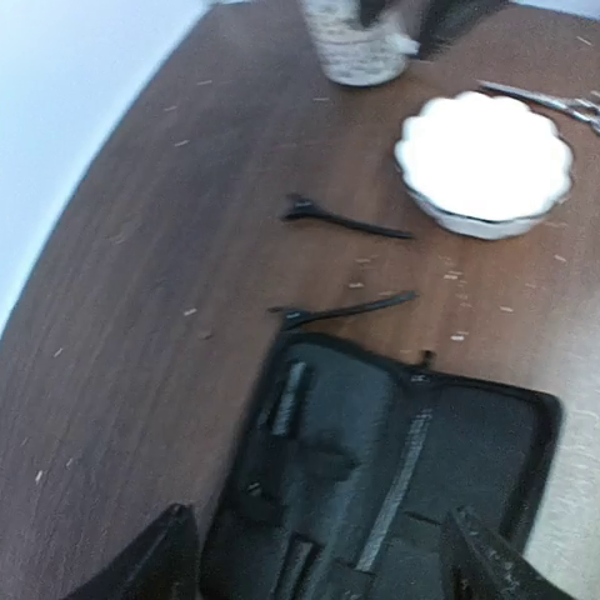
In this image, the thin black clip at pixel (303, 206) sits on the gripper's left.
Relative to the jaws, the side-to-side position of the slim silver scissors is 0.28 m right.
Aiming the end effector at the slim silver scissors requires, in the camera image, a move up.
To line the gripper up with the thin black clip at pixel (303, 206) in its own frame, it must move 0.02 m up.
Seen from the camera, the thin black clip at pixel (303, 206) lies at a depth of 0.37 m.
